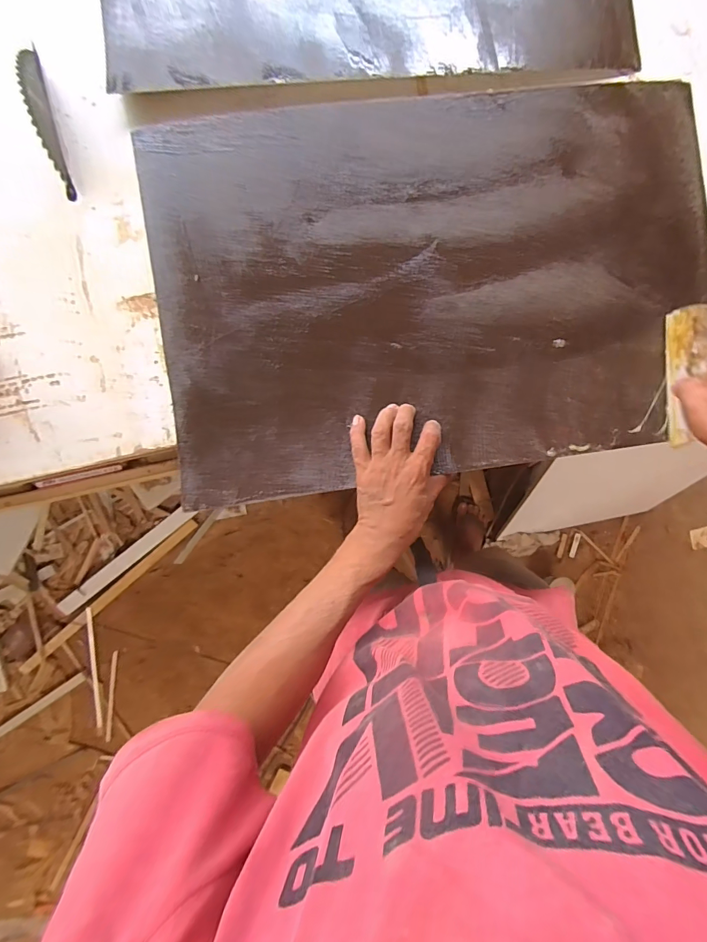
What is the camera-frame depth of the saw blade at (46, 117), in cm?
43.5
